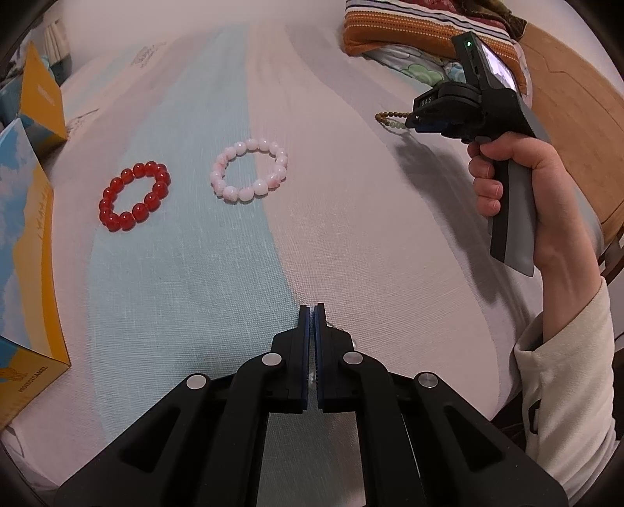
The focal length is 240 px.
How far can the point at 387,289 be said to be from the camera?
160 millimetres

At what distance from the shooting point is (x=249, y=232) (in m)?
0.164

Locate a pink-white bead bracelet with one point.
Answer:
(249, 170)

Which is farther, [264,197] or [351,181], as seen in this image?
[351,181]

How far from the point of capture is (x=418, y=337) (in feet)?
0.477

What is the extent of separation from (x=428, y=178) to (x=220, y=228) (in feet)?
0.731

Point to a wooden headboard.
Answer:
(573,116)

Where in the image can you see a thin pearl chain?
(330, 324)

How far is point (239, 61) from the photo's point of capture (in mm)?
414

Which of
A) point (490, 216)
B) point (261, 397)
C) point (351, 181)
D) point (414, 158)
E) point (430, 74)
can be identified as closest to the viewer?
point (261, 397)

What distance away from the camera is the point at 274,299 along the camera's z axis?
145 mm

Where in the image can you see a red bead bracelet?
(134,195)

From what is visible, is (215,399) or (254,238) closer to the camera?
(215,399)

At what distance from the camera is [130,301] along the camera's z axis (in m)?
0.125

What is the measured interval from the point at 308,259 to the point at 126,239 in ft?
0.466

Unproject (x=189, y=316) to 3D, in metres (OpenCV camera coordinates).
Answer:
(-0.074, 0.037, 0.130)

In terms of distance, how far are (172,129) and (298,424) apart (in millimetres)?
316

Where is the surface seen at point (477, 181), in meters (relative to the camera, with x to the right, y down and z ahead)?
(0.142, -0.063, 0.159)

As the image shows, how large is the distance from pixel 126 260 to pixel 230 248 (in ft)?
0.272

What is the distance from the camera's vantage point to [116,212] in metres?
0.154

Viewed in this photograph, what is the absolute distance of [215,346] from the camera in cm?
12.5
